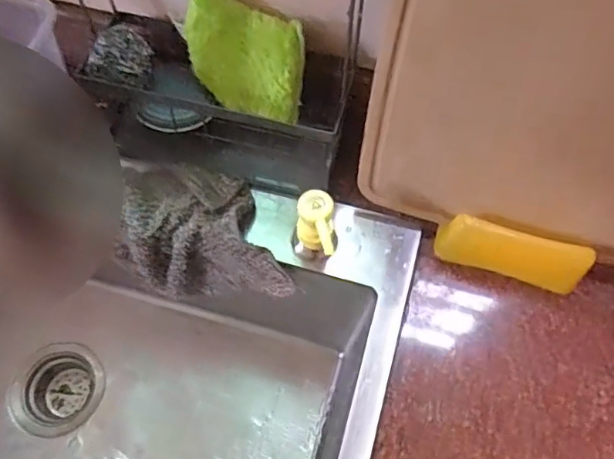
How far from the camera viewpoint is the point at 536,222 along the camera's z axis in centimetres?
47.7

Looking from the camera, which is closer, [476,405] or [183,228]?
[476,405]

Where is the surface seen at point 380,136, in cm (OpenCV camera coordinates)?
(6.1, -7.7, 44.0)

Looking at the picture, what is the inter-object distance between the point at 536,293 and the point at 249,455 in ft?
1.187

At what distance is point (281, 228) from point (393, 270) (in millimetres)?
119

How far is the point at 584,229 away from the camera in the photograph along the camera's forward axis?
471 mm

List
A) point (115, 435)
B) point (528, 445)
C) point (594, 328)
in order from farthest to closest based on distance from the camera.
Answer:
point (115, 435)
point (594, 328)
point (528, 445)

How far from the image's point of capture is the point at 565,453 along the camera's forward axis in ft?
1.394

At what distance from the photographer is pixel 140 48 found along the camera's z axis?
0.476 metres

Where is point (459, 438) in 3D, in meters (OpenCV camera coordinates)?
(0.123, 0.170, 0.432)

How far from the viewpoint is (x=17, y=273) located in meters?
0.628

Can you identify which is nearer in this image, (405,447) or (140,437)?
(405,447)

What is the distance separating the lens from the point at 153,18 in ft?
1.668

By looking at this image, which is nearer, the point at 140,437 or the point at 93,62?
the point at 93,62

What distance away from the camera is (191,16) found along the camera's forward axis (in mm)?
453

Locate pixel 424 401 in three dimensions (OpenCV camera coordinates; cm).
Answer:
(9.8, 14.4, 44.6)

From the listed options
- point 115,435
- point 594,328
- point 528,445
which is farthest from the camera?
point 115,435

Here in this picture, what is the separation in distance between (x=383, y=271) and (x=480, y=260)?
0.282 feet

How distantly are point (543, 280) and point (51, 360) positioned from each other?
56.3 cm

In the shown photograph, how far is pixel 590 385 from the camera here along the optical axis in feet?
1.482

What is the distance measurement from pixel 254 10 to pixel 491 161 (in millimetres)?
240

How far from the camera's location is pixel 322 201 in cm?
43.4

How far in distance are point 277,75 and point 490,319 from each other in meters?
0.285
